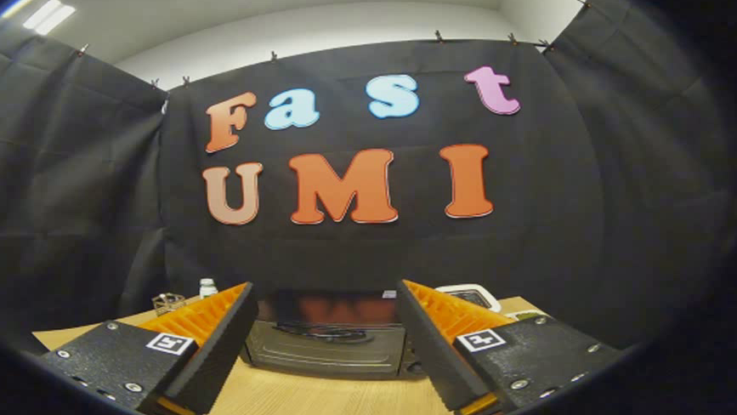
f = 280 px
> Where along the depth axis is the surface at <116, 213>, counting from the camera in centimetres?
93 cm
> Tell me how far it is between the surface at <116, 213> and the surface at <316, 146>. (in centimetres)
106 cm
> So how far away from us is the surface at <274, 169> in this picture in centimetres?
106 cm
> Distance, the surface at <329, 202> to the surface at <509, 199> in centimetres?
67 cm
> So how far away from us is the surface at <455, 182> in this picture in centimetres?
95 cm
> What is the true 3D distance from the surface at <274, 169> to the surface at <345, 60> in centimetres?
62 cm
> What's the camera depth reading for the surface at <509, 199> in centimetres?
92 cm
